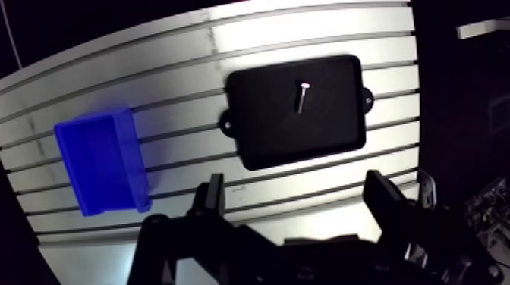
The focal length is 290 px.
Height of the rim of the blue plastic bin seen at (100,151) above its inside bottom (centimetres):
7.2
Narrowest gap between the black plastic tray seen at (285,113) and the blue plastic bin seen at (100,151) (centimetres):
12.6
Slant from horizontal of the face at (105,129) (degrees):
0
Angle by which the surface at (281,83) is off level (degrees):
1
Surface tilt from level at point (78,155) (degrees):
88
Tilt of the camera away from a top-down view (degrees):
20
